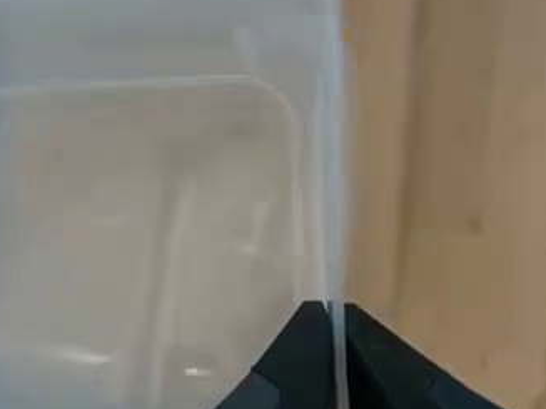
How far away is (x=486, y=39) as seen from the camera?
0.35 m

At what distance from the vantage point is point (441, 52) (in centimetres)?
36.1

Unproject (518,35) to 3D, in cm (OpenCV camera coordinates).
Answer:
(15.7, -10.7, 34.9)

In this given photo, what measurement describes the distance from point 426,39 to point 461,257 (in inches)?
5.77

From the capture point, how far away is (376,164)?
1.197 feet

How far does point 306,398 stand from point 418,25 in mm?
345

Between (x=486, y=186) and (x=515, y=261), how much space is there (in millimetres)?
51

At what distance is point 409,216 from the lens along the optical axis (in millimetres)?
356

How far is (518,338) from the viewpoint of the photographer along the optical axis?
331mm

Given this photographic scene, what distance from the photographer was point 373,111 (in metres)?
0.37

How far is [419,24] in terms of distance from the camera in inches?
14.42

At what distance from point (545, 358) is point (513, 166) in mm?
122

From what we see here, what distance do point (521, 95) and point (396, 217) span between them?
11.0cm

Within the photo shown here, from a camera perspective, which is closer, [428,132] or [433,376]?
[433,376]

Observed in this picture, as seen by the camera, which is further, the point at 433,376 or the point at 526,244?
the point at 526,244

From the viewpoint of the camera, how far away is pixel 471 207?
0.35 metres

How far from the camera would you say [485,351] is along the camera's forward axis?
33.5 centimetres

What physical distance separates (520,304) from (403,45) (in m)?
0.18

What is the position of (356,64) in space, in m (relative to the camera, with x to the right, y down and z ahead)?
(0.057, -0.095, 0.375)

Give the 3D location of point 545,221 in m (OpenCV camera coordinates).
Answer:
(0.170, 0.011, 0.333)
